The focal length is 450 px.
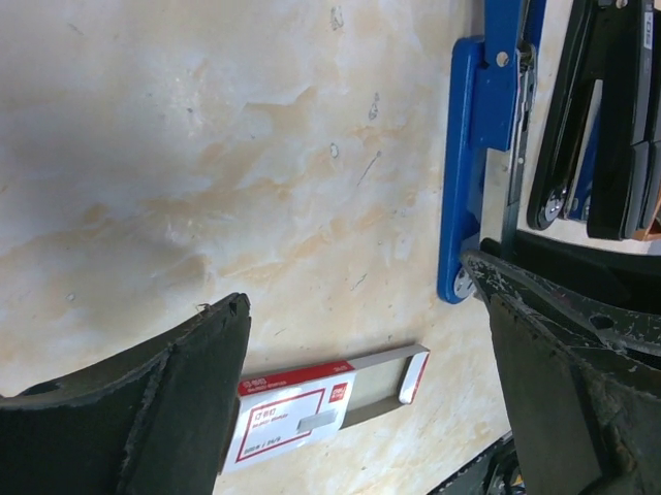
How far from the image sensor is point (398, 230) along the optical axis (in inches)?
8.72

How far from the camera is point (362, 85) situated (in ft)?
0.569

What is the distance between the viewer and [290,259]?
184 millimetres

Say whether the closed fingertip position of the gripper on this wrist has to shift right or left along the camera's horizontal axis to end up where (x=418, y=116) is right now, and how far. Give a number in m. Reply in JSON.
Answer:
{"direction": "right", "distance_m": 0.027}

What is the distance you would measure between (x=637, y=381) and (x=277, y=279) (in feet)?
0.441

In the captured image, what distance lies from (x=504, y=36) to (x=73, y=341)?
197 mm

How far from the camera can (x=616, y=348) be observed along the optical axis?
173 mm

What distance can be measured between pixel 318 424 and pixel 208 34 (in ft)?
0.570

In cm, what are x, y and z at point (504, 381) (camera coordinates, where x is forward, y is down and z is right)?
(12.9, 4.0, 5.2)

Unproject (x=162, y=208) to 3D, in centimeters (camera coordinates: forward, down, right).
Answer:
(14.4, -1.2, -5.2)

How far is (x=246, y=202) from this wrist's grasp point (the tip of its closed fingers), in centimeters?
5.6

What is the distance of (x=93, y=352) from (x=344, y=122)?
118mm

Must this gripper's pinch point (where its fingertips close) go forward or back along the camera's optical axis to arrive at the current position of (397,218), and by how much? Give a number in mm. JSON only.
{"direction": "forward", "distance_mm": 68}

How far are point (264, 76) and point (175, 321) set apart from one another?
8.9 centimetres

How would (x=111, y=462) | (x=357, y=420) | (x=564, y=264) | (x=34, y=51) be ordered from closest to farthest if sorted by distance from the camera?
(x=111, y=462)
(x=34, y=51)
(x=564, y=264)
(x=357, y=420)

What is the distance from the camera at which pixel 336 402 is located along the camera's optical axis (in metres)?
0.221

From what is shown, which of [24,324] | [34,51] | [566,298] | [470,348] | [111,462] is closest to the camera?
[111,462]

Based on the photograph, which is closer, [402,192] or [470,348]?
[402,192]

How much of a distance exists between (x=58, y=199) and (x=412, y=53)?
0.460 ft

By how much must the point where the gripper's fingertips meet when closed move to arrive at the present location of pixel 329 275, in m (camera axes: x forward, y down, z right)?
(0.053, -0.007, -0.013)

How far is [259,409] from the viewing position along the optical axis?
0.604 feet

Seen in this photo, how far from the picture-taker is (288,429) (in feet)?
0.666

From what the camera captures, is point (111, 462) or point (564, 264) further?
point (564, 264)

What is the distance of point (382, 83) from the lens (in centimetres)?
18.0

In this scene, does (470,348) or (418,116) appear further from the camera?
(470,348)

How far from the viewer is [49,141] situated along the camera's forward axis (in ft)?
0.390

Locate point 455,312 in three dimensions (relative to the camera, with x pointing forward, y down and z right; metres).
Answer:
(0.293, 0.044, 0.084)
